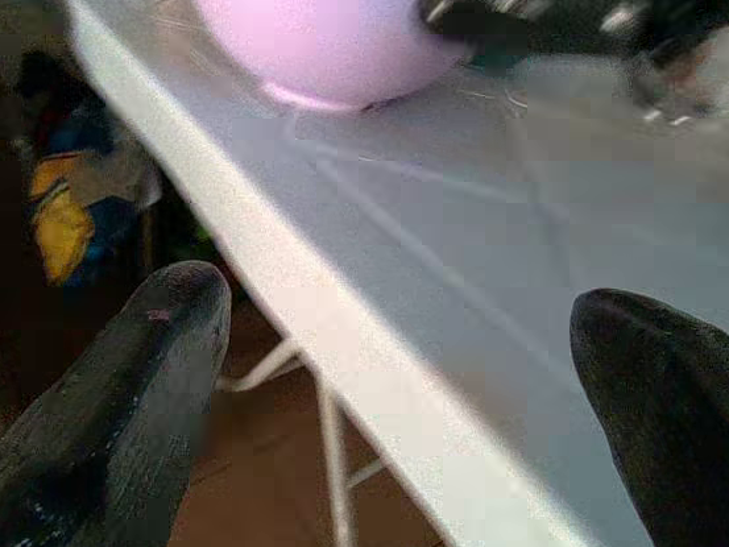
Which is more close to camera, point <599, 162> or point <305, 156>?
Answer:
point <305, 156>
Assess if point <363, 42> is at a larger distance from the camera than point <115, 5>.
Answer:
no
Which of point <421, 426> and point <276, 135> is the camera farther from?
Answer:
point <276, 135>
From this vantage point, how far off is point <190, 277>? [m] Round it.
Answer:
0.09 m
